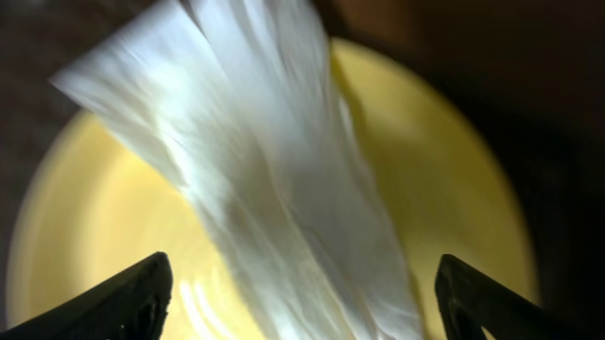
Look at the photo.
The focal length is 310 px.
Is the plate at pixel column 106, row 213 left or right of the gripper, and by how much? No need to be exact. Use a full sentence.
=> To be in line with the plate, the fingertips should slide 8 cm to the left.
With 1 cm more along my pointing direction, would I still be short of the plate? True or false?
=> True.
